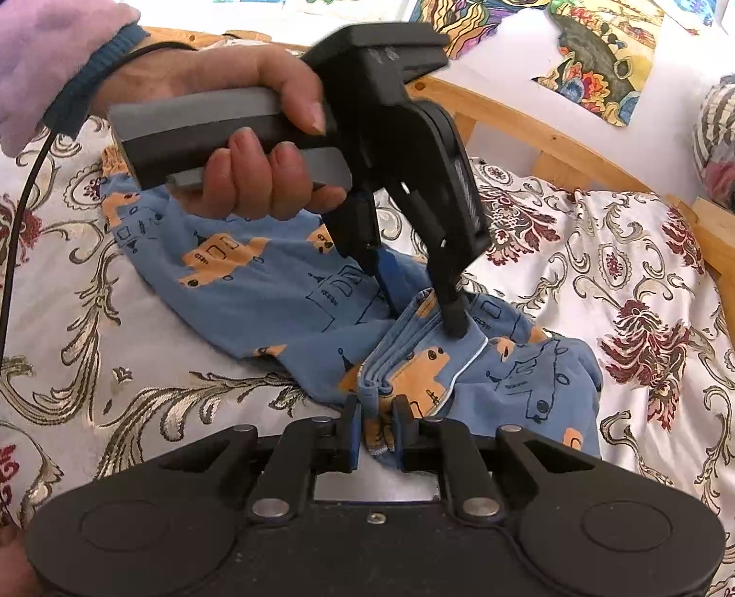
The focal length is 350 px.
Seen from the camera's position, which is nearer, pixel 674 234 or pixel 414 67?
pixel 414 67

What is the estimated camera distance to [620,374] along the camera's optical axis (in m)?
0.256

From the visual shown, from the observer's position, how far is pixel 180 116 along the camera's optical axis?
0.422 feet

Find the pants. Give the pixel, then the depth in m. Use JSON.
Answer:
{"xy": [258, 285], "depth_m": 0.232}

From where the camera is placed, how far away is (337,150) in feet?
0.594

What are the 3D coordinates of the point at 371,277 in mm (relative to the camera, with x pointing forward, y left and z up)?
(261, -3, 16)

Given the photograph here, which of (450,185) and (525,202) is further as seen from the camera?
(525,202)

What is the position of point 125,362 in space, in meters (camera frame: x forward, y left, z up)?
(0.151, 0.126, -0.031)

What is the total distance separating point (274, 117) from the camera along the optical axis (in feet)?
0.507

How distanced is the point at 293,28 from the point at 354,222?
751 mm

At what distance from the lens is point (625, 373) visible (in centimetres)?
25.7

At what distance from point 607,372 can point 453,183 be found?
0.761 ft

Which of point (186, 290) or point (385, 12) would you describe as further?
point (385, 12)

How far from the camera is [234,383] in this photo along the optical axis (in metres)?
0.164

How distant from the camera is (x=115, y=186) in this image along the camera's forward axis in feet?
0.804

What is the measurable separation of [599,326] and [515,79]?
0.574 metres

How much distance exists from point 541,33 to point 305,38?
0.526 meters

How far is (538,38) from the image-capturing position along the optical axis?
0.537 m

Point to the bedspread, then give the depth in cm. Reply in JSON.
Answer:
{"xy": [612, 275], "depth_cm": 39.3}
